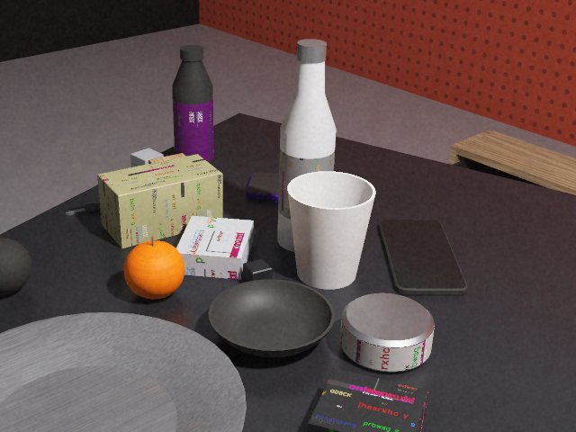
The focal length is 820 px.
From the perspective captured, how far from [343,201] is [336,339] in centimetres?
17.0

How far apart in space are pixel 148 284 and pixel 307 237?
16.4 cm

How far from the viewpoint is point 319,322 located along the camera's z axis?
77.8 cm

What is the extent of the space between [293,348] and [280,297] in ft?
0.338

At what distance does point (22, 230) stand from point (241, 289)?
0.300 metres

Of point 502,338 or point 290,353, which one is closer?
point 290,353

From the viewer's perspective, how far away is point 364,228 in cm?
83.3

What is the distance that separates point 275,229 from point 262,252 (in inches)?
2.19

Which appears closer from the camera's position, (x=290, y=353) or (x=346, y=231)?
(x=290, y=353)

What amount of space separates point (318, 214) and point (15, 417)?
12.97 inches

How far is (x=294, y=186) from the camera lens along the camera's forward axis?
2.802ft

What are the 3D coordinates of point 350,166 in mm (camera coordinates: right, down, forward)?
(87, -68, 1136)

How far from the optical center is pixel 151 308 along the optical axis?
81.4 centimetres

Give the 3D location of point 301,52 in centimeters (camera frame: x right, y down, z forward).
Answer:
(1.3, -16.6, 83.5)

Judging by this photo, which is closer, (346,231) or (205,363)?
(205,363)

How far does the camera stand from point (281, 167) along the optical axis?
2.928 feet

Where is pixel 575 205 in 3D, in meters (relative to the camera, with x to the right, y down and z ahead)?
(0.367, -0.013, 1.048)

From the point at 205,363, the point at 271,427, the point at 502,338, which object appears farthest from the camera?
the point at 502,338

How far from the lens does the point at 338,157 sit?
116.6 centimetres

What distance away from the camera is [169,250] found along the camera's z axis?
0.812 meters

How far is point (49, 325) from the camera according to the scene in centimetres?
74.7

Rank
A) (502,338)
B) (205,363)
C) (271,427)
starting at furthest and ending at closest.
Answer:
(502,338) → (205,363) → (271,427)

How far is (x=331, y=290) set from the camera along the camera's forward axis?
853mm
